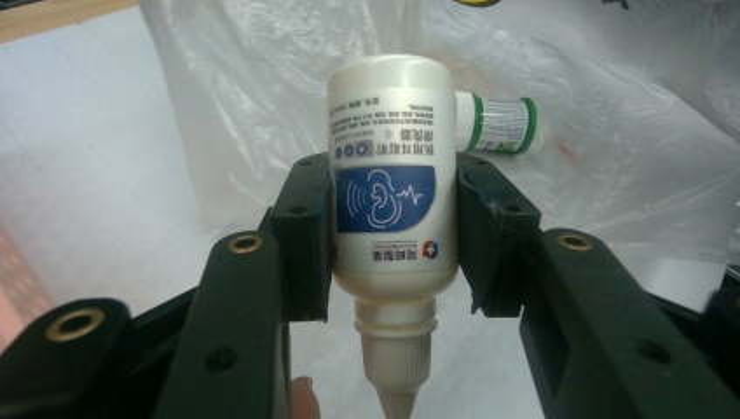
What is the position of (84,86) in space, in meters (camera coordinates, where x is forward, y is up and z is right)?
(0.275, 0.091, -0.209)

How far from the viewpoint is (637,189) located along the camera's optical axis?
0.261 meters

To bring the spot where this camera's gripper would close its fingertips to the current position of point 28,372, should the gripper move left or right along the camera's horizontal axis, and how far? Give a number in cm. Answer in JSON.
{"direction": "left", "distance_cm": 4.2}

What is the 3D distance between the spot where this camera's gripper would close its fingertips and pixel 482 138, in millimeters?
165

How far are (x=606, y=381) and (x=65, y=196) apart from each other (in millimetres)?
271

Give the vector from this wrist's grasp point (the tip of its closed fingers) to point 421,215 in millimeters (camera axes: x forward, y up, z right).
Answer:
(-31, -6, 6)

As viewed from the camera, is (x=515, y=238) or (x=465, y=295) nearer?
(x=515, y=238)

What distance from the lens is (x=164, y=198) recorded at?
22.4 centimetres

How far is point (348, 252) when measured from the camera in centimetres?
8.0

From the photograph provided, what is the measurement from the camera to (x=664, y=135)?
0.285 m

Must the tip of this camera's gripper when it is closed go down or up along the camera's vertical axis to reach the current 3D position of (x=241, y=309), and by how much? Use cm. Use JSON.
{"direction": "down", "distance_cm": 1.8}

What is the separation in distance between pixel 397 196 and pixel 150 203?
0.198m

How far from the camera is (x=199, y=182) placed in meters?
0.232

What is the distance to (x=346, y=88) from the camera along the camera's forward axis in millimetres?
79

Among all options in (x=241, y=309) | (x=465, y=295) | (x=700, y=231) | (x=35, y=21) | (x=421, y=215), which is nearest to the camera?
(x=241, y=309)

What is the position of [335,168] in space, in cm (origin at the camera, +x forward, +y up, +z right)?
(8.2, 0.9, -0.7)

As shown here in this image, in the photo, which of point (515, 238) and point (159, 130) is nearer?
point (515, 238)

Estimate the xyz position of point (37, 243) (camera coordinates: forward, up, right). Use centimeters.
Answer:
(20.0, -1.8, -17.7)

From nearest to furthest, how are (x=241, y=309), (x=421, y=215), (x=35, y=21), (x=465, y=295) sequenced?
(x=241, y=309) → (x=421, y=215) → (x=465, y=295) → (x=35, y=21)

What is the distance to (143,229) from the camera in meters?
0.211

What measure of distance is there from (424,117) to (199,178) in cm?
19.5

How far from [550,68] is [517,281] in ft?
1.101

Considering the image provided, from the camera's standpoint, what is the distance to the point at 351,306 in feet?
0.640

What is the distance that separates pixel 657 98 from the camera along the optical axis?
303mm

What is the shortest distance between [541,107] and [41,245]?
1.143 feet

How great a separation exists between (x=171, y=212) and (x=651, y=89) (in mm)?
371

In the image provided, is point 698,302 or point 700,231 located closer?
point 698,302
